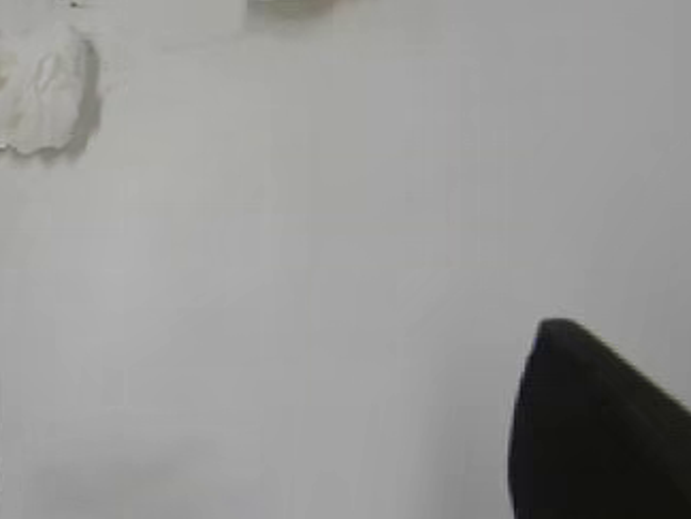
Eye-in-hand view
Calculate the distance from the wads at pixel x=15, y=82 to point x=564, y=73. Tell me briefly. Answer: Straight-line distance, the wads at pixel x=15, y=82 to point x=564, y=73: 0.176 m.
Depth reading at point x=338, y=152? Answer in a sentence. Answer: The camera is separated from point x=338, y=152 by 0.339 m.
From where this photo was taken, how far away is the wads at pixel x=15, y=82? Answer in a sentence. Answer: The distance from the camera to the wads at pixel x=15, y=82 is 0.328 m.
Q: distance between point x=325, y=406 and point x=338, y=152? Answer in a sentence. Answer: The straight-line distance between point x=325, y=406 and point x=338, y=152 is 0.081 m.
Estimate the true distance between point x=286, y=366 and point x=62, y=105. Answer in a sentence. Answer: The actual distance between point x=286, y=366 and point x=62, y=105 is close to 0.111 m.
Is point x=286, y=366 in excess of 0.5 m from the lens? (yes/no) Answer: no
How much distance lies between point x=143, y=319 and point x=623, y=282, point to point? Answer in a sentence. Answer: As the crow flies, point x=143, y=319 to point x=623, y=282 is 0.151 m.
Let me know the depth of point x=623, y=282. Answer in a sentence. Answer: Seen from the camera, point x=623, y=282 lies at a depth of 0.330 m.
